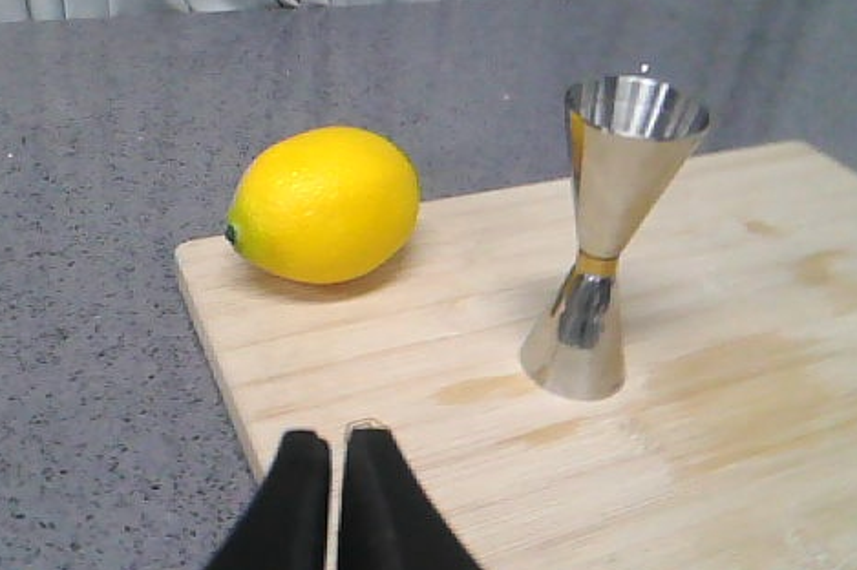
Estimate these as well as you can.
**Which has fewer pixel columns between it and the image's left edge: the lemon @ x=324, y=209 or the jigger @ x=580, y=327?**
the lemon

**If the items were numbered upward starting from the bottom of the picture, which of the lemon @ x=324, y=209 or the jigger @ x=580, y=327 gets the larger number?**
the lemon

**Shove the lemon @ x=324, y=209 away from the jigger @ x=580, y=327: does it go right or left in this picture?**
left

